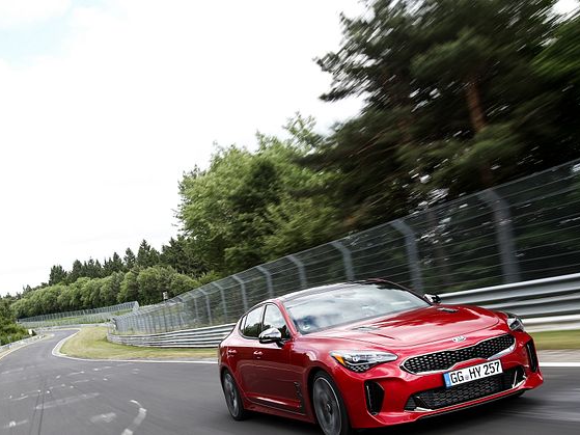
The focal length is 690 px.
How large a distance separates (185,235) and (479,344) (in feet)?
153

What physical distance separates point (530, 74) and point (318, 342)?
15245mm

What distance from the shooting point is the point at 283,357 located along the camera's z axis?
6330 mm

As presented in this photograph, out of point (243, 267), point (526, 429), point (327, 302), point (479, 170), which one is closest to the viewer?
point (526, 429)

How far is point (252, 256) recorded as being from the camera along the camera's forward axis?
41634mm

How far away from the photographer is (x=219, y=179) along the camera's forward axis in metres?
44.6

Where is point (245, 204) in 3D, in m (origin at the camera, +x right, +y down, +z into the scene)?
(-2.73, -0.82, 42.27)

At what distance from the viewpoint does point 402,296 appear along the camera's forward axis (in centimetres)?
678

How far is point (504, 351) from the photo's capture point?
5318 mm

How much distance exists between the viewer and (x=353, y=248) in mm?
15442

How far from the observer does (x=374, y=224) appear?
23160 millimetres

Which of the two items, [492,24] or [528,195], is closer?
[528,195]

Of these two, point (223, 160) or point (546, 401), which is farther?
point (223, 160)

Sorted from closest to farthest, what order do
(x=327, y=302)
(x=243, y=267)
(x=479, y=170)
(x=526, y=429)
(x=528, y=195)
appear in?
(x=526, y=429) → (x=327, y=302) → (x=528, y=195) → (x=479, y=170) → (x=243, y=267)

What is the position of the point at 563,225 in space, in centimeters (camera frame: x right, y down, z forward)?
(405, 12, 1041)

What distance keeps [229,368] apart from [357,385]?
10.4ft

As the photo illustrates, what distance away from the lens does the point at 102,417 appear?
10569mm

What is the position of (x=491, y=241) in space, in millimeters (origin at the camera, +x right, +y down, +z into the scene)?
(3368, 400, 11743)

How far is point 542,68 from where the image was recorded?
18.3m

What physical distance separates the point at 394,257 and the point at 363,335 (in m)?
8.75

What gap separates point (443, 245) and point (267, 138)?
109 feet

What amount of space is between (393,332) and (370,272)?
31.1 feet

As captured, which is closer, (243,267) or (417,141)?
(417,141)
